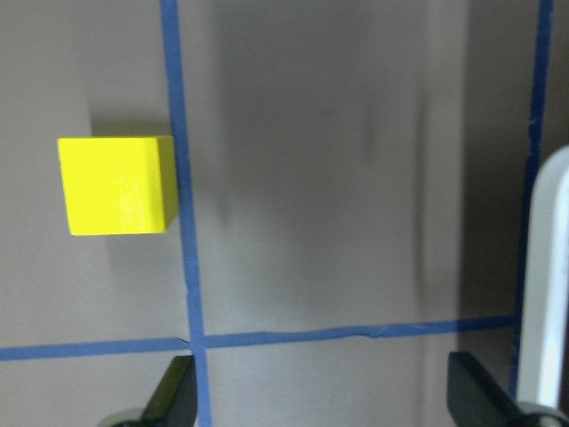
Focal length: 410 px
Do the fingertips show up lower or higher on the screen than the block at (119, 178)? lower
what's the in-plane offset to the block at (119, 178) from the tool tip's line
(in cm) left: 10.0 centimeters, up: 7.0 centimeters
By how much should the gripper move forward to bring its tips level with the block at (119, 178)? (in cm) ~6.3 centimeters
